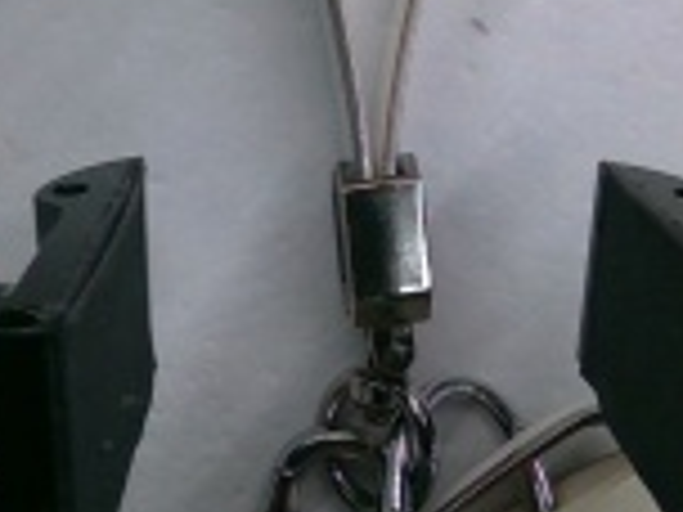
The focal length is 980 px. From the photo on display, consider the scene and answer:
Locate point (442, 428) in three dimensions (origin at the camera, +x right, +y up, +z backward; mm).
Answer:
(12, -20, -118)

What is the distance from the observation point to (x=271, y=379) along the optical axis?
120mm

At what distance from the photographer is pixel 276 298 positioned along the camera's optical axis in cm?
12.0

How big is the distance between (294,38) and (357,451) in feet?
0.165

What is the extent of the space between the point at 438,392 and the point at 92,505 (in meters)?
0.052

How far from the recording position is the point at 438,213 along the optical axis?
12.1 cm

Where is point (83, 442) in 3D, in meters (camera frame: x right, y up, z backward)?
(-0.019, -0.014, -0.072)

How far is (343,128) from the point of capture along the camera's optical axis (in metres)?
0.119

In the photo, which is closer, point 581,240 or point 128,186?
point 128,186

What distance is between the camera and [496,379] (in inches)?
4.79

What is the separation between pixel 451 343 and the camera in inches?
4.77

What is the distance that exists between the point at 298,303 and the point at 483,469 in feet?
0.094

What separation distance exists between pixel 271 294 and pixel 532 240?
0.033m

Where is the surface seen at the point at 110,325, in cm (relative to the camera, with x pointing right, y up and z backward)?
(-1.9, -0.6, -8.0)

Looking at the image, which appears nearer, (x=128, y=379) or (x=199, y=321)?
(x=128, y=379)

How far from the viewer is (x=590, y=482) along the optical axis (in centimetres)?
11.3

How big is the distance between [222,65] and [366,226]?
0.094 feet

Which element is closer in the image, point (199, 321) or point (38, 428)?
point (38, 428)

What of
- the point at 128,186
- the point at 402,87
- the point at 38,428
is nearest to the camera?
the point at 38,428

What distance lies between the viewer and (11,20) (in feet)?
0.380

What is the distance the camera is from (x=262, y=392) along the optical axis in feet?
0.394

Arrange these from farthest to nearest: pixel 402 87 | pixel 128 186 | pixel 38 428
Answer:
pixel 402 87
pixel 128 186
pixel 38 428
